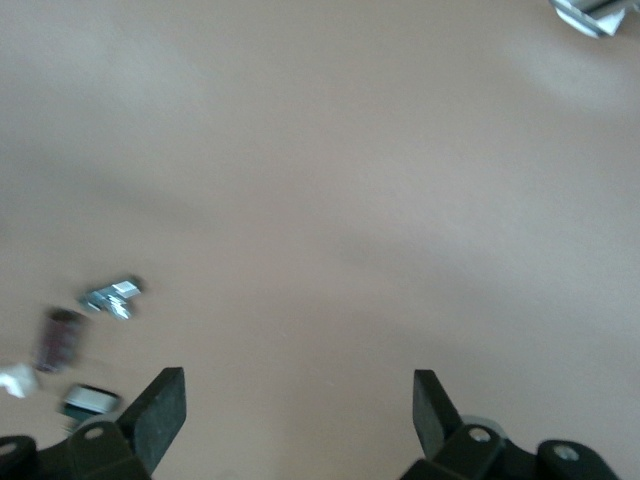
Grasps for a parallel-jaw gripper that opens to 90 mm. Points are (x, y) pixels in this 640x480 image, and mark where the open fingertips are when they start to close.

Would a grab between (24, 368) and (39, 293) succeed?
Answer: No

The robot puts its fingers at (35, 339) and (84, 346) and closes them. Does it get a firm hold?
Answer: Yes

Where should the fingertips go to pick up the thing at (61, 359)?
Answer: [[36, 336], [84, 345]]

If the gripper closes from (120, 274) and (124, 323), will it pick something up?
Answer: Yes

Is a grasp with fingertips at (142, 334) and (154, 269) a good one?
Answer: No

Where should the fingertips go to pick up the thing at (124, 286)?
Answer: [[74, 279], [147, 309]]

